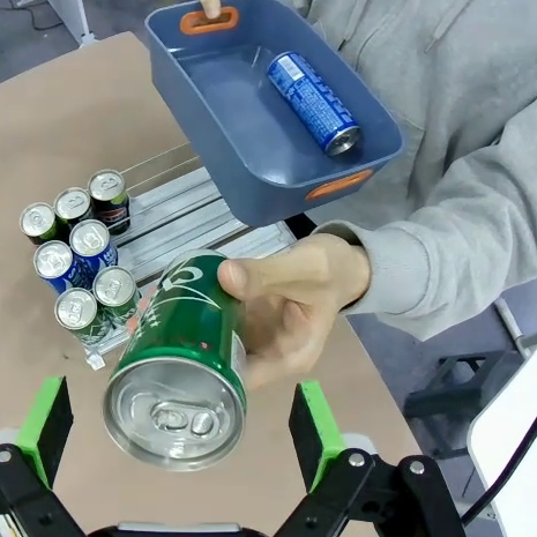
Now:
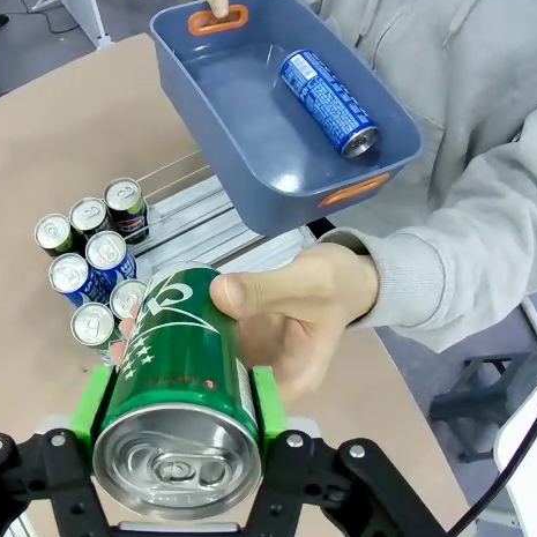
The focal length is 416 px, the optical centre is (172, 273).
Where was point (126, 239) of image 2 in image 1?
[109, 229]
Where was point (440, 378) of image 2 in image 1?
[415, 376]
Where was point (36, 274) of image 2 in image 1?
[19, 261]
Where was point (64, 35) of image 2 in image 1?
[47, 31]
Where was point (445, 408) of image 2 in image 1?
[420, 404]
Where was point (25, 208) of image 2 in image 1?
[10, 198]
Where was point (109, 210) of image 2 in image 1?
[92, 200]
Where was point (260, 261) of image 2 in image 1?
[237, 253]
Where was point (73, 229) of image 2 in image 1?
[57, 218]
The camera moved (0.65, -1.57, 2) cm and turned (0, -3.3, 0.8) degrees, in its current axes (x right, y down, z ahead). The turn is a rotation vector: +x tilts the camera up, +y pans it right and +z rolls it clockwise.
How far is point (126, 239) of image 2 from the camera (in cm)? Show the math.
Same point in image 1: (109, 229)
Lens distortion: small
With the camera's turn undone = (109, 229) rotated by (0, 3.3, -0.8) degrees = (133, 230)
Shift in y = 230 − 239 = -9 px, too small to triangulate
Depth ≈ 61.9 cm
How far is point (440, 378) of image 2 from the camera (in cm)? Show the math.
Same point in image 1: (415, 376)
Lens distortion: too large to triangulate
Depth ≈ 137.4 cm
